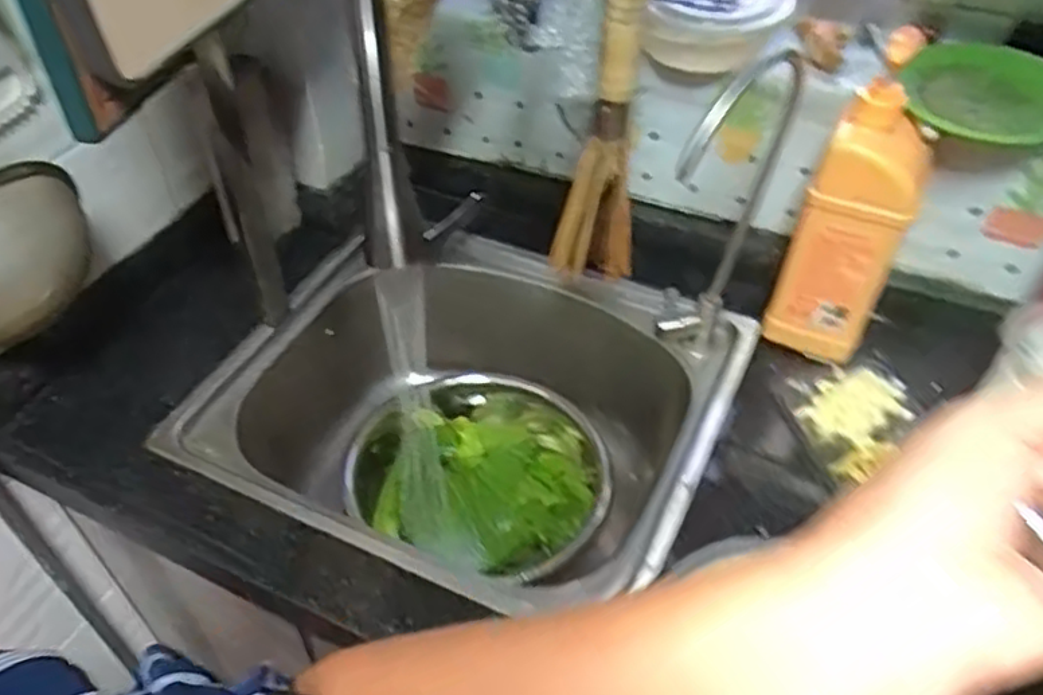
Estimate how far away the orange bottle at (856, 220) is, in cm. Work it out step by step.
Edges: (903, 88), (787, 348)
True size ≈ 24.6 cm
Size in pixels = √((903 − 787)² + (348 − 88)²) = 285 px
Focal length ≈ 800 px
Distance from the camera = focal length × true size ÷ size in pixels = 800 × 24.6 ÷ 285 = 69.1 cm
